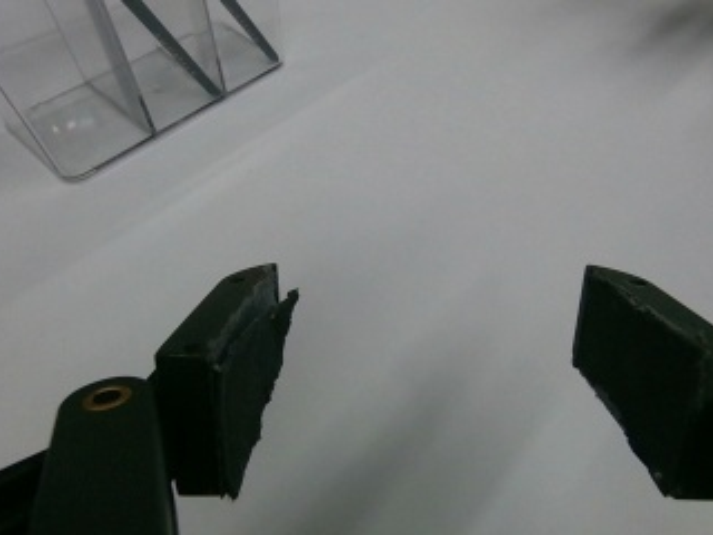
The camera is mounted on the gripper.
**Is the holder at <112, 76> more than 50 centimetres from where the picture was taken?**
No.

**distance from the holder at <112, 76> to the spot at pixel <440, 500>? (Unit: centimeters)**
20.4

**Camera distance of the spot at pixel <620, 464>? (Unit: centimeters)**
15.9

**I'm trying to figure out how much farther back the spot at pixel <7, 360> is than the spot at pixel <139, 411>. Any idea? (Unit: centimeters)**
11.0

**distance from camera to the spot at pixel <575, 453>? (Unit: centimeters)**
16.1

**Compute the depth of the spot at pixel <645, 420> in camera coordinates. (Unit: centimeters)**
7.8

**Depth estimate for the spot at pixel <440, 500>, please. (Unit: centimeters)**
15.3

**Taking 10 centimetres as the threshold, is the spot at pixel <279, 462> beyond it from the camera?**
Yes.

